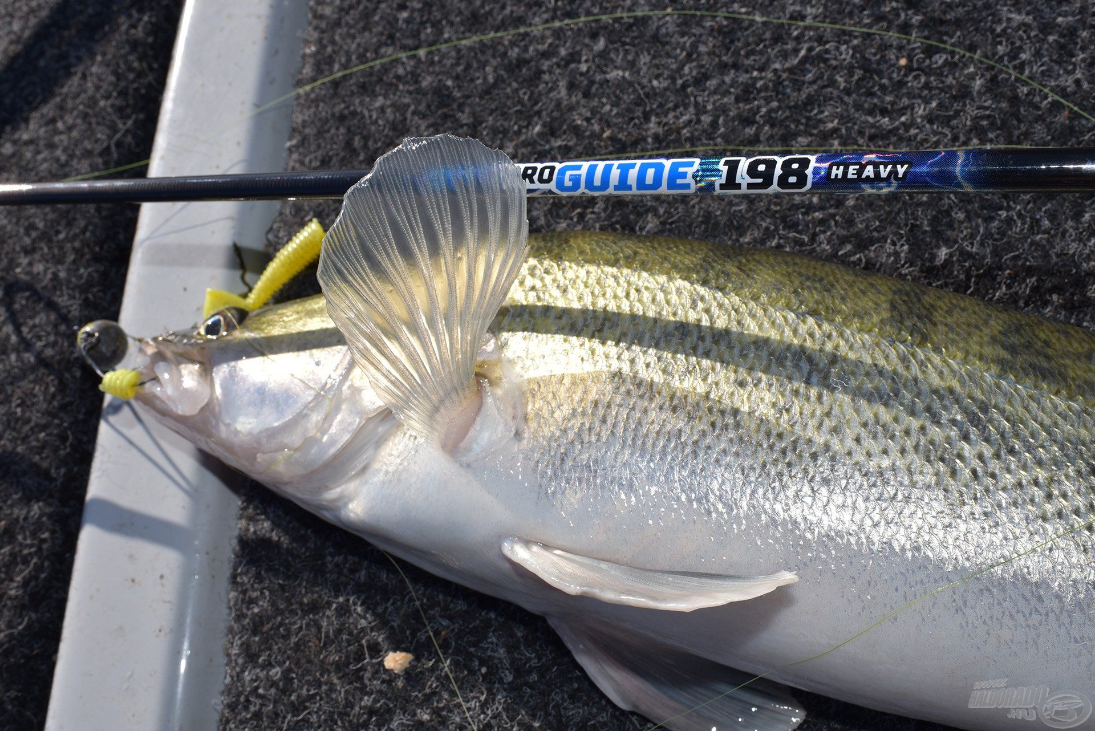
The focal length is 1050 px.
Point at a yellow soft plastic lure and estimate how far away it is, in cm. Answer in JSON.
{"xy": [252, 301], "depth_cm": 32.8}
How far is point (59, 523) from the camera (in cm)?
37.3
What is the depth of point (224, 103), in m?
0.381
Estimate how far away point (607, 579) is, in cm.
25.7
